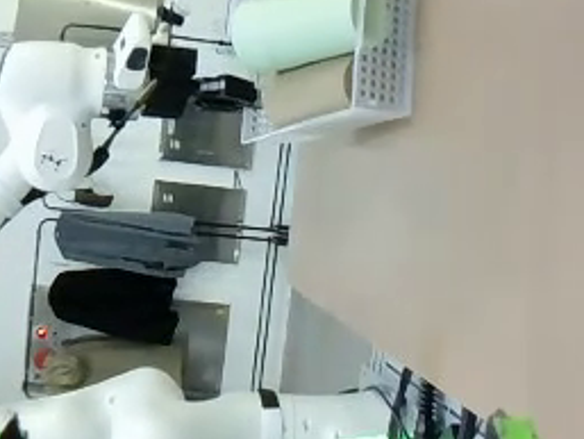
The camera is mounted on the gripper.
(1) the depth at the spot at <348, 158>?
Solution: Roughly 1.013 meters.
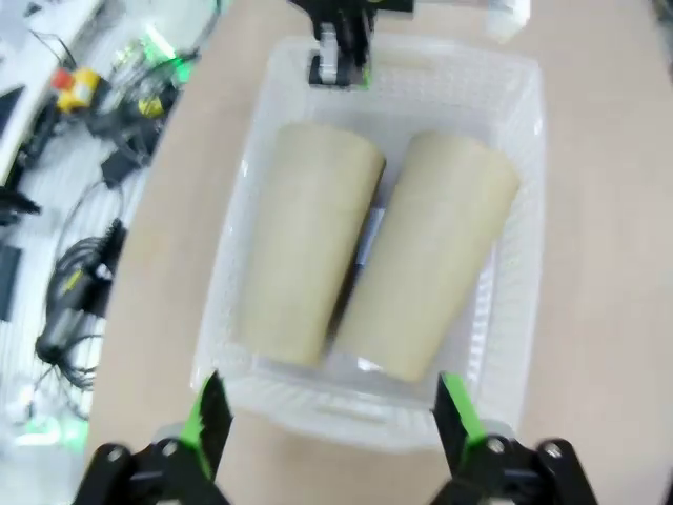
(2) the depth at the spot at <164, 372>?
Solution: Roughly 0.318 meters.
